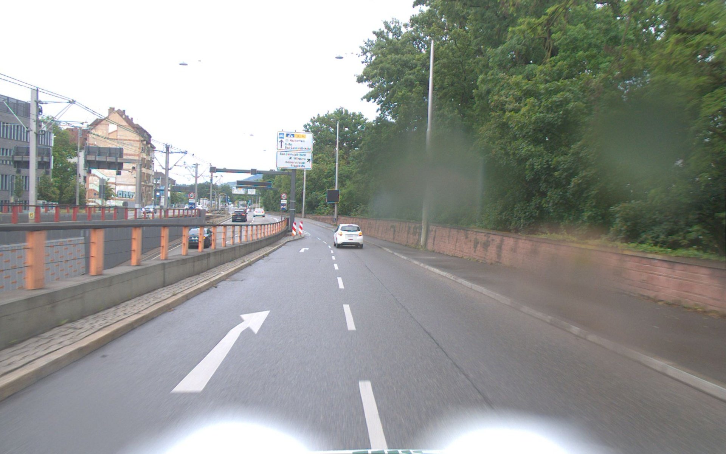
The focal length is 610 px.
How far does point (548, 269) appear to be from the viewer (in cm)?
1805

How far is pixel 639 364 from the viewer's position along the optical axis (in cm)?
692

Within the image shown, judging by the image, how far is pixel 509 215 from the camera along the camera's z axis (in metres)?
24.8

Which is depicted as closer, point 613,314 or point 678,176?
point 613,314

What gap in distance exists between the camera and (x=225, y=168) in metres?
52.9

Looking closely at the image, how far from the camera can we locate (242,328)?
869cm

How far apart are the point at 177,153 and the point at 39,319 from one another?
62735mm

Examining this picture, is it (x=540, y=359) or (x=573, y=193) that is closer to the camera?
(x=540, y=359)

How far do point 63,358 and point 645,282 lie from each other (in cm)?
1094

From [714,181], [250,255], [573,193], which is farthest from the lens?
[250,255]

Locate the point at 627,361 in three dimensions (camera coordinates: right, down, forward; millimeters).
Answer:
(2984, 1520, 7060)

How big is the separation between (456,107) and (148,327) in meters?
37.7

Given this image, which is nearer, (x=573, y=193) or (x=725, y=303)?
(x=725, y=303)

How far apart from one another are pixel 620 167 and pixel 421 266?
822cm

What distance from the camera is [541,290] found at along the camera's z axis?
13688mm

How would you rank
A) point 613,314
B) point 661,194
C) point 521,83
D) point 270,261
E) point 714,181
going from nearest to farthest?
point 613,314 < point 661,194 < point 714,181 < point 521,83 < point 270,261

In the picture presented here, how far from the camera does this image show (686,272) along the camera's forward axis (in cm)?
1126

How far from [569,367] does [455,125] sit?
36.0 m

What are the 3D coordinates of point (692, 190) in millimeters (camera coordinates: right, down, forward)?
(8185, -791, 15465)

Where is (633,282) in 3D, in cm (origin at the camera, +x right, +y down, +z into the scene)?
(567, 120, 1308)

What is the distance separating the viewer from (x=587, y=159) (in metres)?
18.0

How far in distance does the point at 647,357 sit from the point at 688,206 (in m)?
9.58

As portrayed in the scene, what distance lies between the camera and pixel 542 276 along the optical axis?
58.5ft
